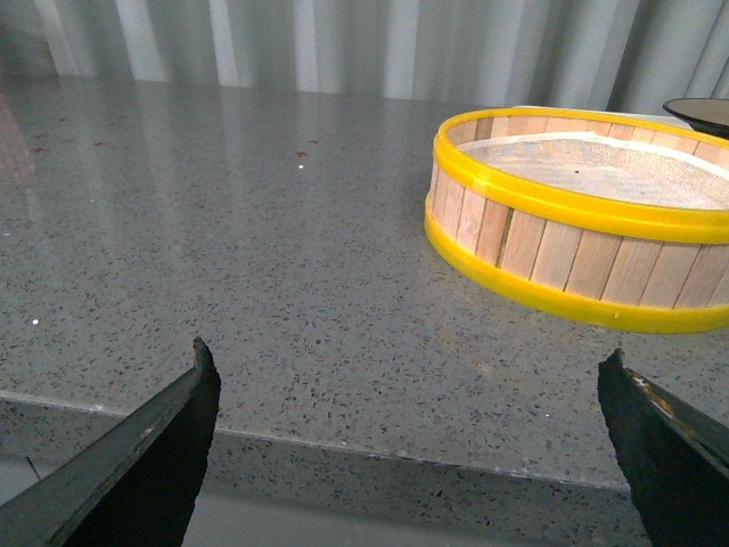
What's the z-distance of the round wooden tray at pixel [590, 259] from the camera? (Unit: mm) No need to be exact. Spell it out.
Two hundred twenty-three millimetres.
